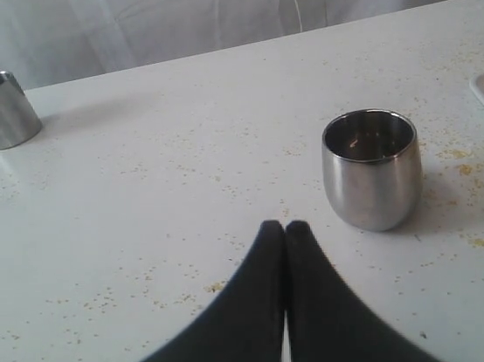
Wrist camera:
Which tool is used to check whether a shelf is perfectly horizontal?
A spirit level
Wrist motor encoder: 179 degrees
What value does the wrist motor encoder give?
The wrist motor encoder reads 179 degrees.
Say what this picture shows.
A shiny metal cup stands on a white surface scattered with small crumbs, with a dark gripper at the bottom of the view.
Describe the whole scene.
A white surface with brownish crumbs or specks fills most of the view, and an open metal cup stands on the right side. Part of another metal cylinder shows at the left edge, and a bit of a pale object shows at the right edge. The dark tip of a gripper points up from the bottom.
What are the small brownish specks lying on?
They are lying on the white surface.
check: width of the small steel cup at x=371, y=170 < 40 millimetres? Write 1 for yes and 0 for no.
0
